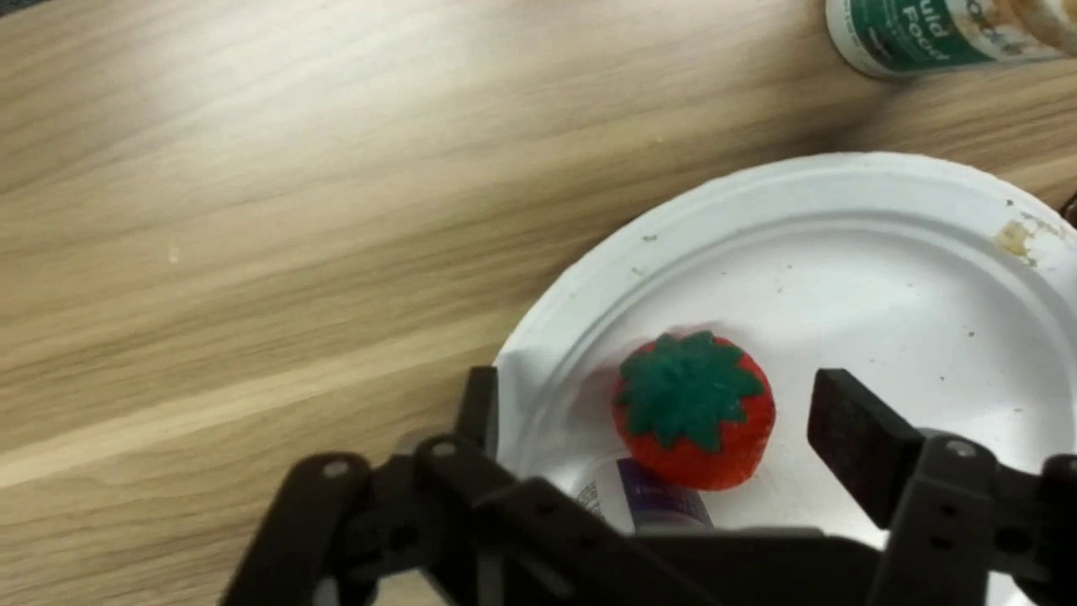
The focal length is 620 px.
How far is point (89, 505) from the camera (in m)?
0.212
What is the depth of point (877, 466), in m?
0.132
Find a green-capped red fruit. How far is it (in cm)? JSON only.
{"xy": [694, 411], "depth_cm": 16.4}
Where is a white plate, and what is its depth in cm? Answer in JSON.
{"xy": [909, 337], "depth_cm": 19.6}
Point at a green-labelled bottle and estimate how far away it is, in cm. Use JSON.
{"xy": [916, 37], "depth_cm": 13.7}
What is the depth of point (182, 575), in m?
0.221
